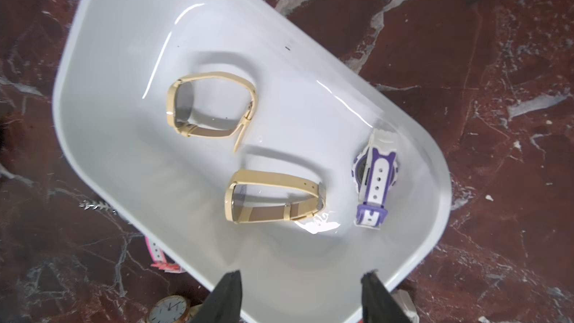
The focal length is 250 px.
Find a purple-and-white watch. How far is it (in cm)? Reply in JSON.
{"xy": [374, 166], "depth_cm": 15.9}
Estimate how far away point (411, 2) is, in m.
0.169
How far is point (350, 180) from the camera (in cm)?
19.9
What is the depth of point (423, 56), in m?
0.174
